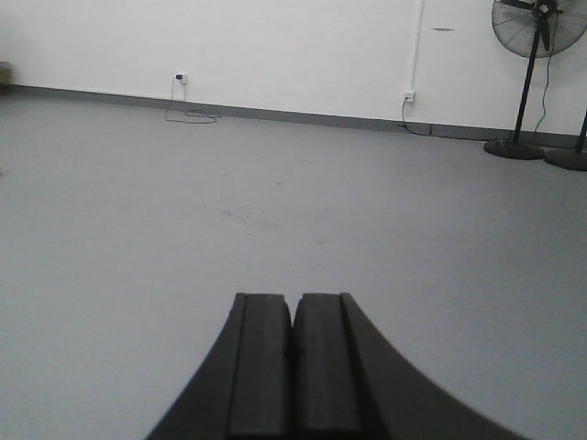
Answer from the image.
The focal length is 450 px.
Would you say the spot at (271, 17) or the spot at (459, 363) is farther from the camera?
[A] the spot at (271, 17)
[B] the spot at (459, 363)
A
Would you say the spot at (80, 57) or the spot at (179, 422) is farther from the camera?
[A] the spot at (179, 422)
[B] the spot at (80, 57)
B
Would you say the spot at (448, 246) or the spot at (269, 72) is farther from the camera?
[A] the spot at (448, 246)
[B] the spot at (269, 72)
B
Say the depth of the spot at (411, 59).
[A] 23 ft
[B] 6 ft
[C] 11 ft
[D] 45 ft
C
